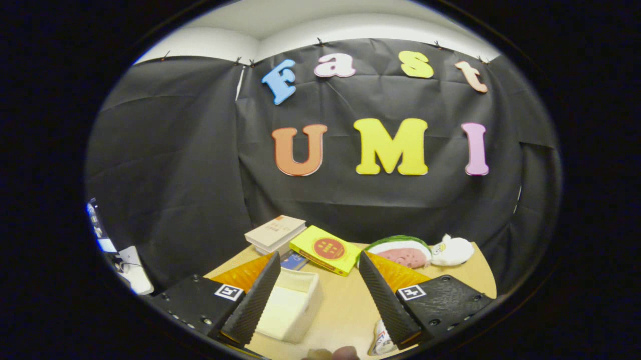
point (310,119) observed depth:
83.3 centimetres.
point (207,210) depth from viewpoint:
76.6 centimetres.
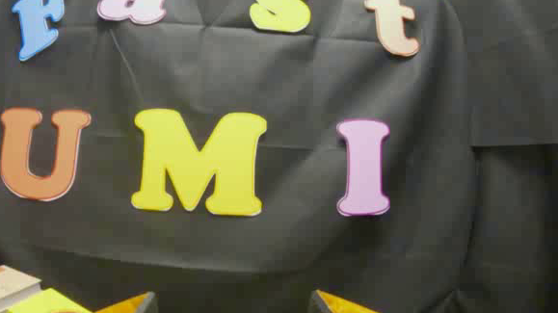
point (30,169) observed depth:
71.0 centimetres.
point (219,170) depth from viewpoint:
82.3 centimetres.
